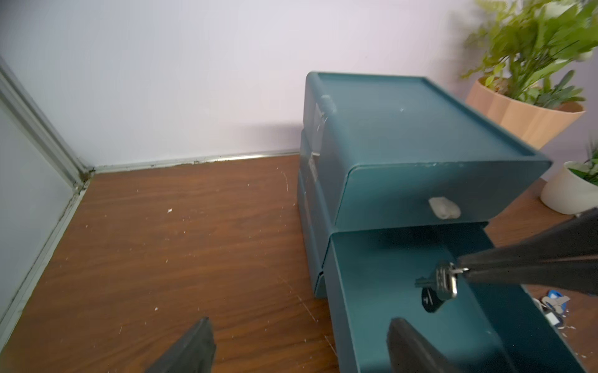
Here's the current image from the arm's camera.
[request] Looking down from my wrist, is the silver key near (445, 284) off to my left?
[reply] no
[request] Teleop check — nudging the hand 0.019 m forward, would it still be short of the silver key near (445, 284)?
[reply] yes
